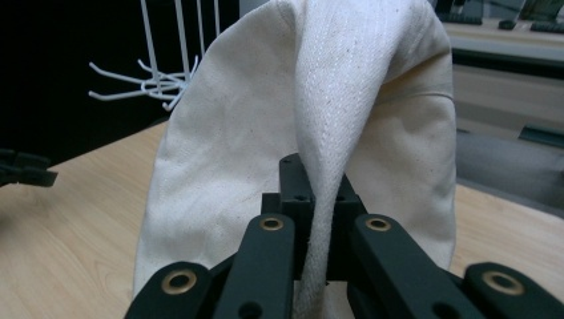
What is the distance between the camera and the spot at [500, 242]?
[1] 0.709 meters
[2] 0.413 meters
2

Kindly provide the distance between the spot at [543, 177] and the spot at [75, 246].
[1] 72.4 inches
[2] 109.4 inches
1

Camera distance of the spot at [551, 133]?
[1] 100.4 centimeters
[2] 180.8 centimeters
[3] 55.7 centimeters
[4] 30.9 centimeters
1

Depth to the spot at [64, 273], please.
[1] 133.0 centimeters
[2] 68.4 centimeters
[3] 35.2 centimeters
3

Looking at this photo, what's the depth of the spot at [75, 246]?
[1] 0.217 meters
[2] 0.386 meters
2

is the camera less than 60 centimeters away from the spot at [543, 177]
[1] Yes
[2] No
2

